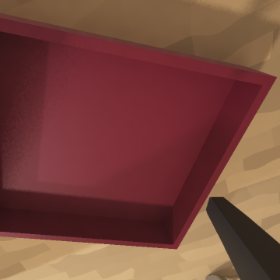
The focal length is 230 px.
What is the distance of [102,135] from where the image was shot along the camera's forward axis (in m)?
0.172

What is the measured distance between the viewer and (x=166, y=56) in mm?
128

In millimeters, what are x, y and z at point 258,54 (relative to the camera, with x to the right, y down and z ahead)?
(79, -58, 172)

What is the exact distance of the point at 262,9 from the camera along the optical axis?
157 millimetres

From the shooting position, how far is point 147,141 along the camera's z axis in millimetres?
184

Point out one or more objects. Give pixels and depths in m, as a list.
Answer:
- tray [96,130]: 0.169 m

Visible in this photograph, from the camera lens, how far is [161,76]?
0.160m

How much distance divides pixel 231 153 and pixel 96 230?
0.421ft

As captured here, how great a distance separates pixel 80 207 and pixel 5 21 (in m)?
0.160

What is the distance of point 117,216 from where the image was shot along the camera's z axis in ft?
0.724

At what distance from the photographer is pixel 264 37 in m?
0.166

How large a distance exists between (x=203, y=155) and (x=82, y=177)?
0.101 m

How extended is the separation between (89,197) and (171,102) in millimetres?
110

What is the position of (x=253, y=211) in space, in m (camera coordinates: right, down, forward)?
(0.115, 0.075, 0.260)

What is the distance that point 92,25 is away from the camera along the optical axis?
0.136m
